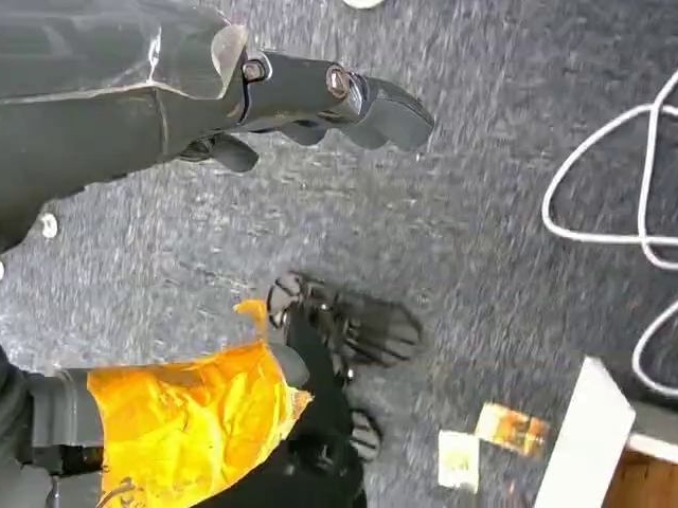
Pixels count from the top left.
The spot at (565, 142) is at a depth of 0.575 m.
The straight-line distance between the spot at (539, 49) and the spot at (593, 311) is 0.334 m.
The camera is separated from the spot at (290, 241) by 0.720 m.
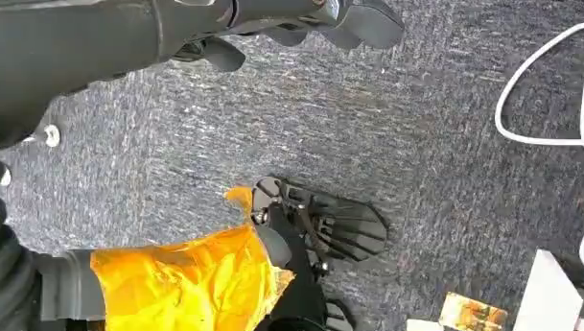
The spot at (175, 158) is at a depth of 0.810 m.
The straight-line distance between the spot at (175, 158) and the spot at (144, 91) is 0.148 m.
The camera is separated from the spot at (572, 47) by 0.529 m.
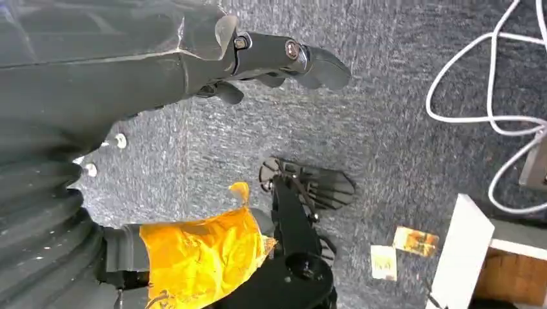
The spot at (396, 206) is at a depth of 0.633 m.
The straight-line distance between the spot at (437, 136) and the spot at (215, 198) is 0.601 m.
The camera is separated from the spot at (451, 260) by 0.560 m.
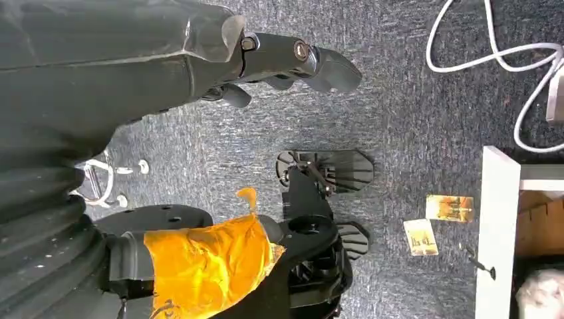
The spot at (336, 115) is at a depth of 0.660 m.
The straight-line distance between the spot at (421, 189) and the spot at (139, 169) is 0.889 m.
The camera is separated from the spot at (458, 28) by 0.523 m.
